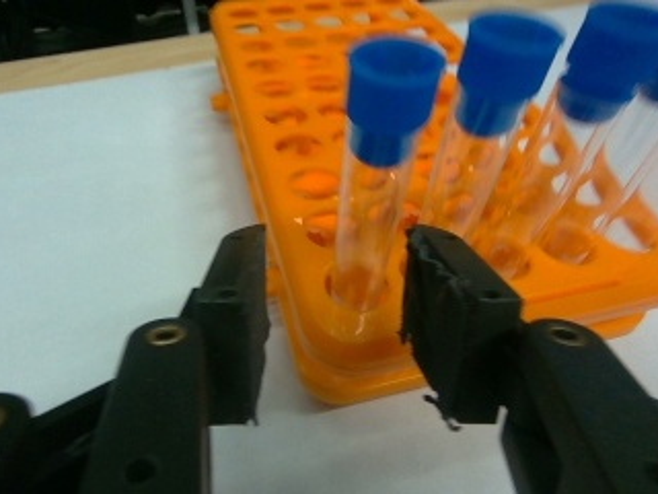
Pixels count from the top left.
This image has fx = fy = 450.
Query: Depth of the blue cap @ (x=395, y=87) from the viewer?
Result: 72 mm
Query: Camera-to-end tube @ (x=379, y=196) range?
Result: 93 mm
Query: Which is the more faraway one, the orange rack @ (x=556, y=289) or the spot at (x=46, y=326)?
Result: the spot at (x=46, y=326)
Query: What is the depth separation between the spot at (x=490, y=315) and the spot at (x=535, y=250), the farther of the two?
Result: 65 mm
